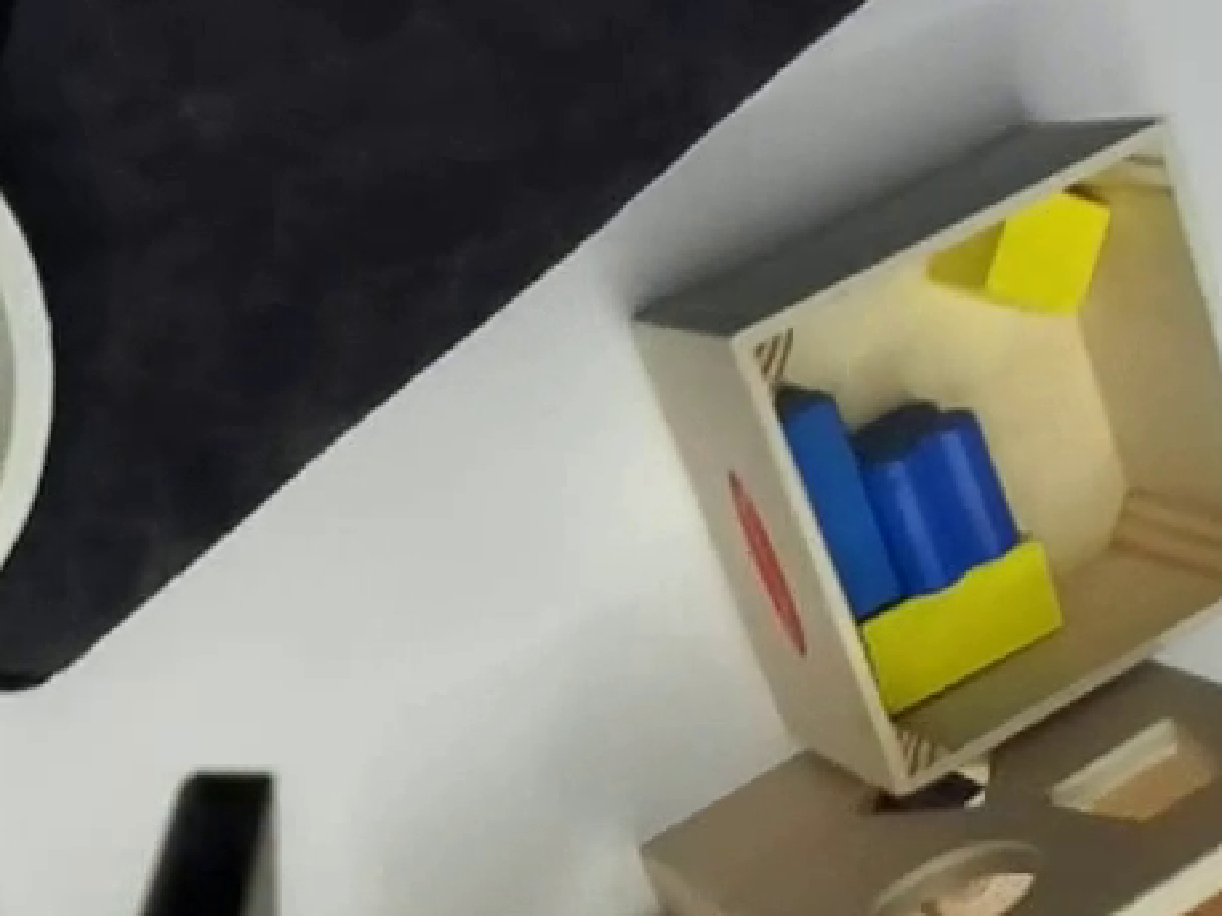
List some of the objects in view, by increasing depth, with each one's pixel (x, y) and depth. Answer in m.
blue block: [815, 432]; 0.510 m
yellow block: [1044, 256]; 0.519 m
blue block: [941, 504]; 0.521 m
yellow block: [919, 648]; 0.534 m

